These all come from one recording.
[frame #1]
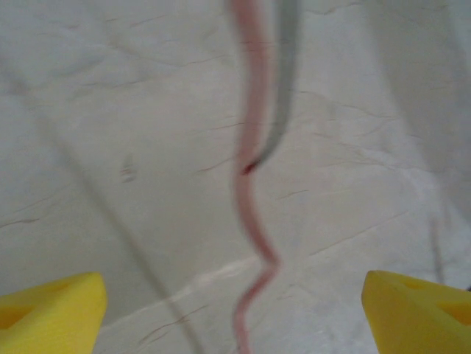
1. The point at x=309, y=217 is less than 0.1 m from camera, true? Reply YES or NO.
NO
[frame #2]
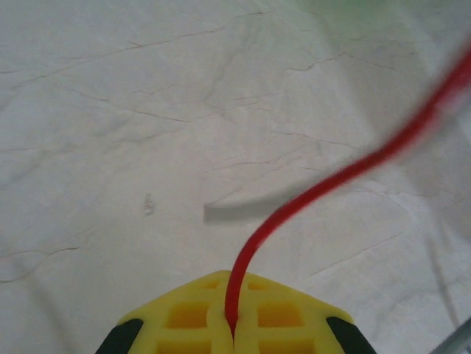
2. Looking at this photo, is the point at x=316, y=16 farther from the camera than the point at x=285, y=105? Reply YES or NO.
YES
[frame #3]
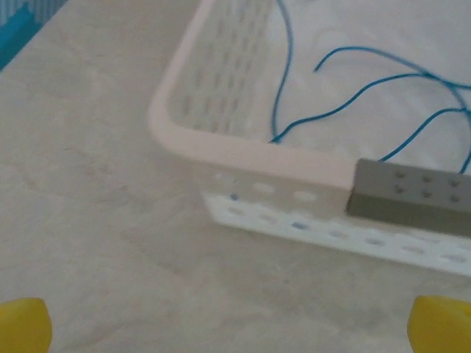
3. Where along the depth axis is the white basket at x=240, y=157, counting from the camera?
0.102 m
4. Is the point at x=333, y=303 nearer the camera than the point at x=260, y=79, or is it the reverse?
The point at x=333, y=303
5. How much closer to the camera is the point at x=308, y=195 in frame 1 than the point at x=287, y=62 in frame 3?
0.059 m
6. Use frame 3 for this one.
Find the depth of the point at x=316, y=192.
0.103 m
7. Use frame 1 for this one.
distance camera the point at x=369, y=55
0.198 m
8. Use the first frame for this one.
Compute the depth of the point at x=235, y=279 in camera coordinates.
0.144 m
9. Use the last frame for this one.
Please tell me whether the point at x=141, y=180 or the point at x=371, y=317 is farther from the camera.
The point at x=141, y=180
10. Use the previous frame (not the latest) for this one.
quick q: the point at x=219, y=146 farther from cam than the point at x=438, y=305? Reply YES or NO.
NO
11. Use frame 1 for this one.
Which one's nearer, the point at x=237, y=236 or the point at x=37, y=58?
The point at x=37, y=58
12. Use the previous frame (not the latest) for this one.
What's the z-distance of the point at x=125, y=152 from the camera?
0.150 m
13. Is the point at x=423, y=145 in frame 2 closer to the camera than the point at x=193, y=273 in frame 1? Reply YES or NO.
NO
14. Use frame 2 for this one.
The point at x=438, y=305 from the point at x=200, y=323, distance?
0.247 m
